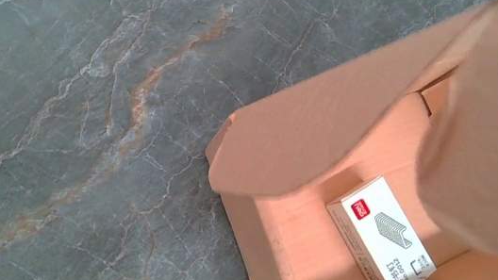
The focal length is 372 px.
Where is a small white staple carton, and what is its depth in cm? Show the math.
Location: (383, 237)
Endpoints: (353, 258), (411, 225)
Size in the image = √((411 - 353)² + (258 - 225)²) = 67 px
Actual size ≈ 3.3 cm
Depth = focal length × actual size / size in the image = 372 × 3.3 / 67 = 18.3 cm
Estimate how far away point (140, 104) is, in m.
0.18
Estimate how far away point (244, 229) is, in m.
0.16
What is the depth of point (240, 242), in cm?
17.1
